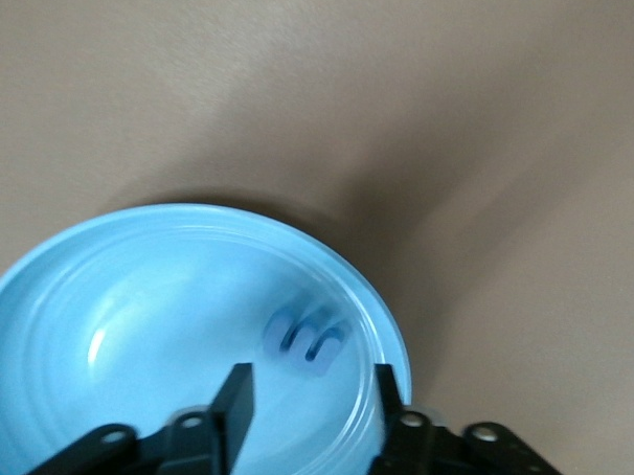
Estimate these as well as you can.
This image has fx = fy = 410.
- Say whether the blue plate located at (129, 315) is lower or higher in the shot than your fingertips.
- Higher.
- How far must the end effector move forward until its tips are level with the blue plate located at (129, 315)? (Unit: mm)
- ~27 mm.
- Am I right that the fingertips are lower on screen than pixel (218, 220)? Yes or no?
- Yes.
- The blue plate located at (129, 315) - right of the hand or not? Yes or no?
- No.
